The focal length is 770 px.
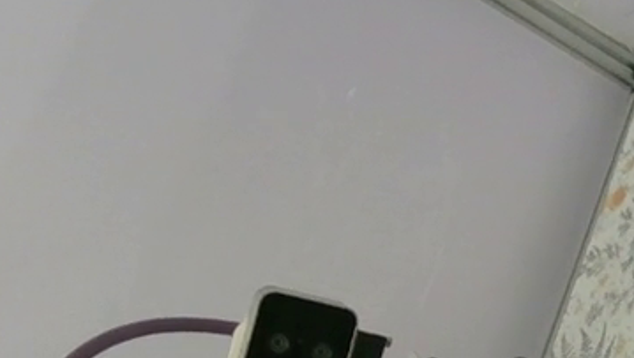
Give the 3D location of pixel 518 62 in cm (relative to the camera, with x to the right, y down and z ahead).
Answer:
(23.4, -13.7, 88.7)

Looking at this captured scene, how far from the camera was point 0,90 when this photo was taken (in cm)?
78.0

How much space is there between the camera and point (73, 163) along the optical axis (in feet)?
2.548

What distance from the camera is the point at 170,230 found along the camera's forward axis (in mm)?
779

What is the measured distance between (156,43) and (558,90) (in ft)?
1.452

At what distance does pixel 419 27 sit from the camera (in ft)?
2.862

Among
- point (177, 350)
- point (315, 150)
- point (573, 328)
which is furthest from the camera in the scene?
point (315, 150)

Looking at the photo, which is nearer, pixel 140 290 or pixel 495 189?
pixel 140 290

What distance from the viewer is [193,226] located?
78.4 cm

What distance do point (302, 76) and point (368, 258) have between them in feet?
0.659

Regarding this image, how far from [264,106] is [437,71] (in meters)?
0.196

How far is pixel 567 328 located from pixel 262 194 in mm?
334

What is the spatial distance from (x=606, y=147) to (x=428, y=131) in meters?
0.227

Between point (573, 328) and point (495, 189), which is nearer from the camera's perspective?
point (573, 328)

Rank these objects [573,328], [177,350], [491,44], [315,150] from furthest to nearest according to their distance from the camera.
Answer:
[491,44]
[315,150]
[177,350]
[573,328]

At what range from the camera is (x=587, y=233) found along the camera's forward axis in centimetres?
79.9

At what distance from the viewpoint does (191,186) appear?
0.792 meters

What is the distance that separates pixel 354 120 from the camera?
32.94 inches

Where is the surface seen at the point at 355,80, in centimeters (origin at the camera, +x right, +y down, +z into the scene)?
(4.4, -10.4, 84.5)

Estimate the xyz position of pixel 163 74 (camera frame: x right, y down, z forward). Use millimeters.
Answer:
(-143, -98, 809)

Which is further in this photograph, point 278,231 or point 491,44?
point 491,44

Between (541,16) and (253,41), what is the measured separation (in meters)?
0.328

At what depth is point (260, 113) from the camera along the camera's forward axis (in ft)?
2.687
